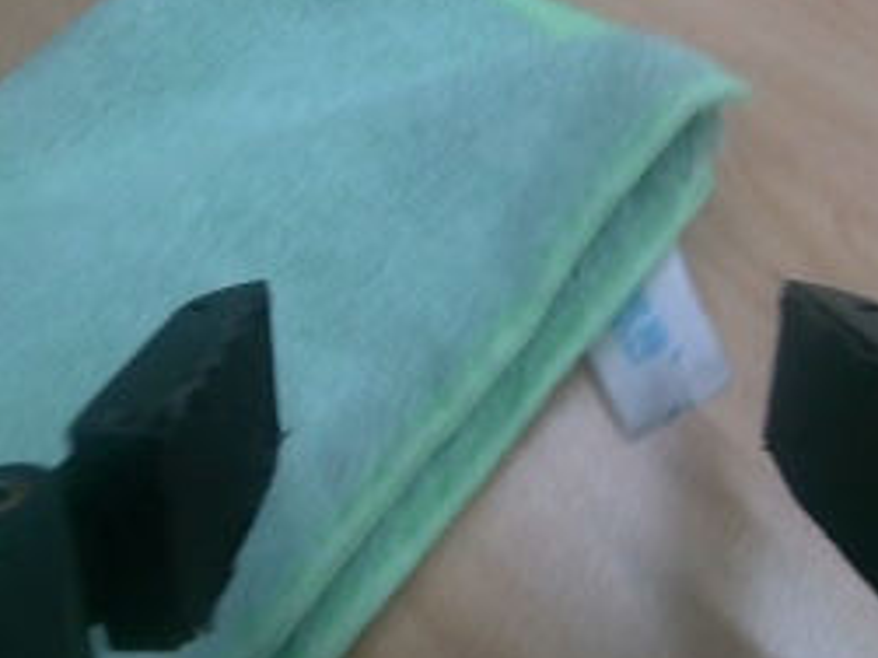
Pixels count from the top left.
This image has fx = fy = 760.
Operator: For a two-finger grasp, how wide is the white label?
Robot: about 23 millimetres
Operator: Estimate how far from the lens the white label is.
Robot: about 131 millimetres
